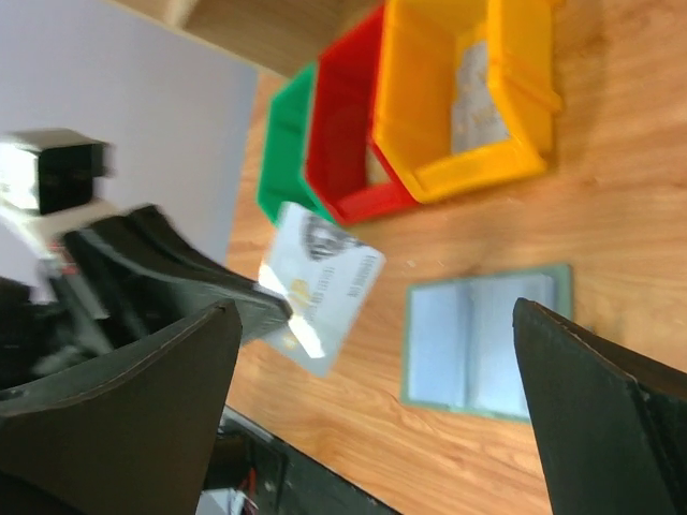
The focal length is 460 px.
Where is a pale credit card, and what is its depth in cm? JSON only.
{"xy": [321, 267], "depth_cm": 22.3}
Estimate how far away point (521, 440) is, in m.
0.30
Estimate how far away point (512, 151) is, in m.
0.30
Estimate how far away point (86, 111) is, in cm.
76.3
